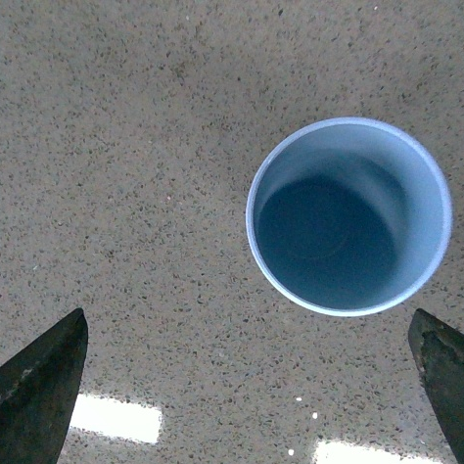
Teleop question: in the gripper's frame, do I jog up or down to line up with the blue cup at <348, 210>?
down
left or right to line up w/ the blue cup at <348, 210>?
right
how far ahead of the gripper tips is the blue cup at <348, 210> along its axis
14.7 centimetres
